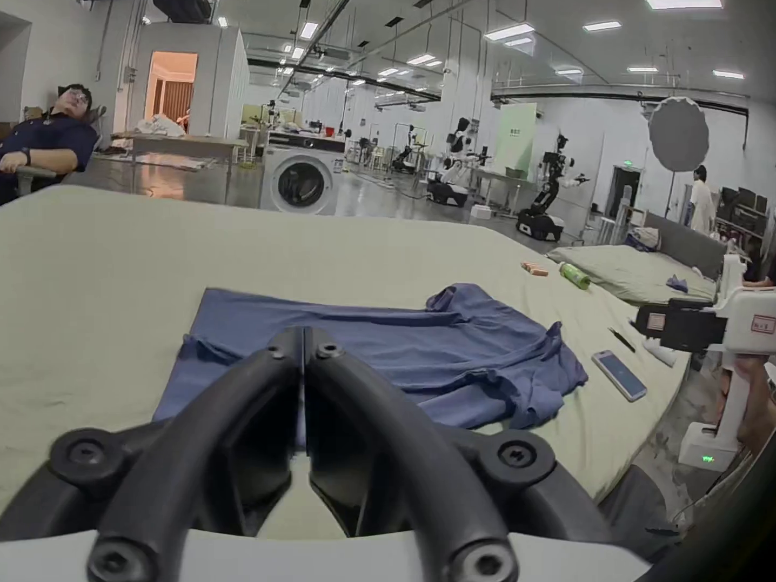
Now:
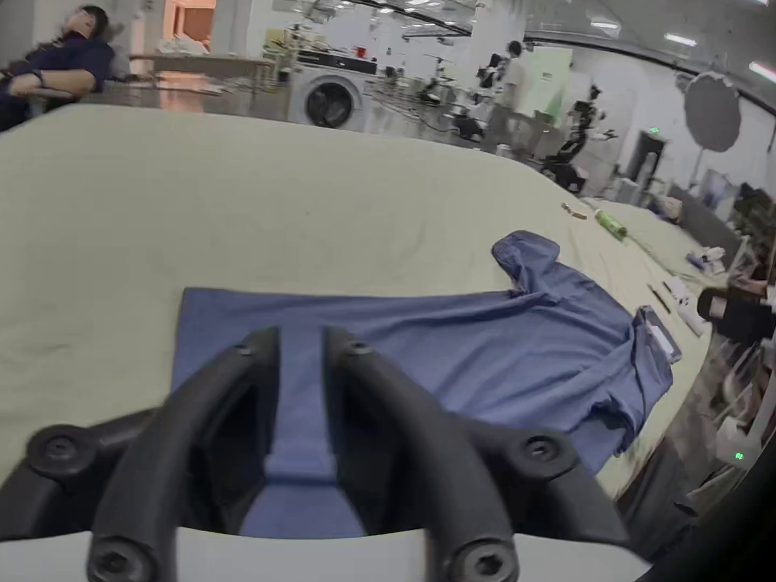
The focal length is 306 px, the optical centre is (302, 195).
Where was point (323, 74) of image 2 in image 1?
[294, 155]
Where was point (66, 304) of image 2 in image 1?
[61, 371]
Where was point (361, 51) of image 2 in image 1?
[329, 130]
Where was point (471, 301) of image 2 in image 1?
[403, 371]
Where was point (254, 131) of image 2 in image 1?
[223, 219]
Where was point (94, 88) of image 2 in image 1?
[77, 167]
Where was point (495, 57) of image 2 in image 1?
[463, 121]
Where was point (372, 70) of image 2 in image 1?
[340, 148]
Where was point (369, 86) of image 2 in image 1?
[339, 163]
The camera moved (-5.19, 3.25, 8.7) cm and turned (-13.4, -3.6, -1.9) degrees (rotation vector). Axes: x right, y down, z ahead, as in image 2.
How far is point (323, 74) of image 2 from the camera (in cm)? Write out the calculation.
Match in image 1: (294, 155)
Lens distortion: small
Corrected for the turn = (294, 155) rotated by (13.4, 3.6, 1.9) degrees = (316, 78)
Parallax in x = 316 - 323 = -7 px, too small to triangulate
Depth ≈ 201.4 cm
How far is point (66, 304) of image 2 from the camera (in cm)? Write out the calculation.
Match in image 1: (61, 371)
Lens distortion: too large to triangulate
Depth ≈ 24.0 cm
